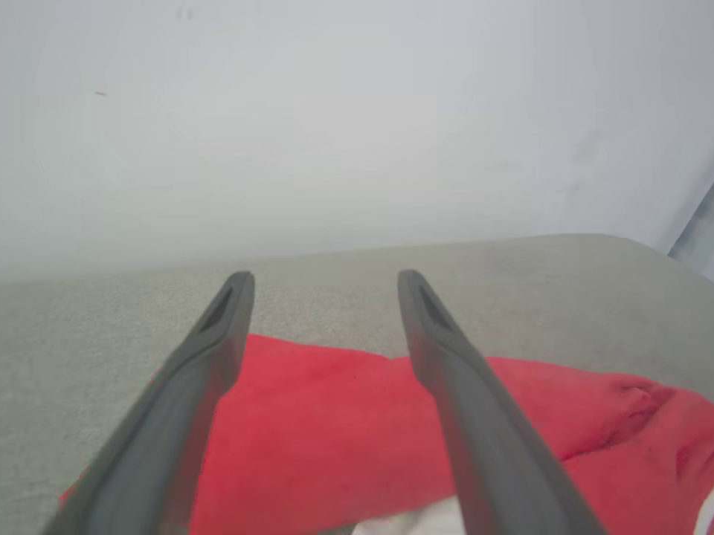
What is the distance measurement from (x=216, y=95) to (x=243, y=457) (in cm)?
42.4

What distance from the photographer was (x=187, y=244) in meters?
0.542

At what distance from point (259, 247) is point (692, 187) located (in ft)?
3.277

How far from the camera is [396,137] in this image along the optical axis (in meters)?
0.561

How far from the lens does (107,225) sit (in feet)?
1.614

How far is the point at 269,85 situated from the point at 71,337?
0.369 meters

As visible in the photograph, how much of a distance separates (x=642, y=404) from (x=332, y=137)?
1.505 ft

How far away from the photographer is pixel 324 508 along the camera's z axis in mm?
205

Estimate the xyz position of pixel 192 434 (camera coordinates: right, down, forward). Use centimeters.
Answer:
(-3.0, 3.0, 6.5)

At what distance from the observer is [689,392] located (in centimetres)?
25.0

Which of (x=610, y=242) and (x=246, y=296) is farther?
(x=610, y=242)

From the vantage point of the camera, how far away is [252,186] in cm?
52.8

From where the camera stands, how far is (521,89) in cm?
58.6

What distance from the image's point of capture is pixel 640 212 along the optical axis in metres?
0.843

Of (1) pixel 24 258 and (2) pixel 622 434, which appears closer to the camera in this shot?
(2) pixel 622 434

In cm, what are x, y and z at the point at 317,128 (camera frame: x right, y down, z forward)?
(-5.6, -20.0, 51.6)

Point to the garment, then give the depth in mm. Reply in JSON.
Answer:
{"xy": [326, 438], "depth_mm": 242}

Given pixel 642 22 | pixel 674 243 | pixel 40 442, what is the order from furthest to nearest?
pixel 674 243, pixel 642 22, pixel 40 442
